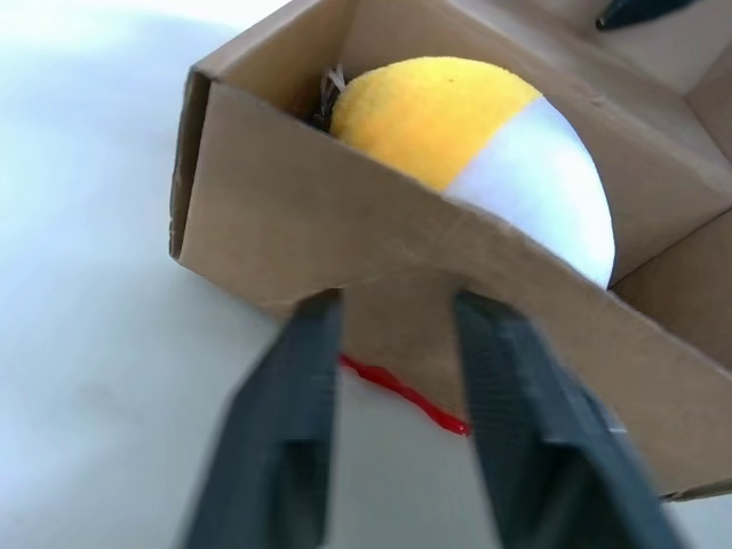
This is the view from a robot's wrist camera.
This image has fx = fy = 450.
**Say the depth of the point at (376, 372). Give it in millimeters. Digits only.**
118

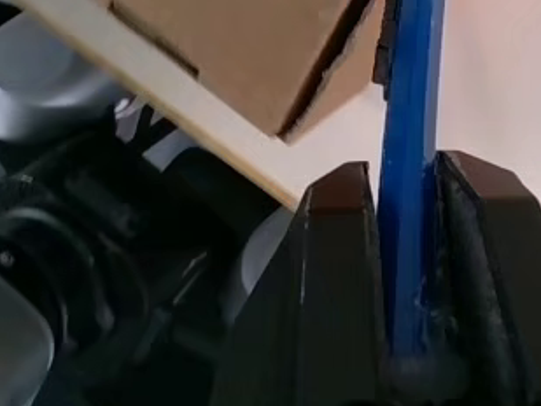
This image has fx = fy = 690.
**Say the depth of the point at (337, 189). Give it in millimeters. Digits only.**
79

